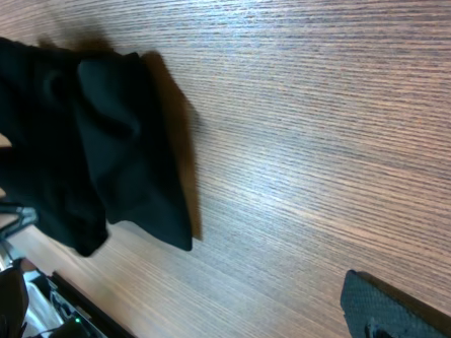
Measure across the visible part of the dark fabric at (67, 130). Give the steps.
Physical span ≈ 15.1 cm
Edge pixels: (54, 238), (77, 52)
Span in the image = √((77 - 54)² + (238 - 52)²) = 187 px
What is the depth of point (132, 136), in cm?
21.5
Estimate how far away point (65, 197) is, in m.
0.26
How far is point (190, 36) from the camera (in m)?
0.19
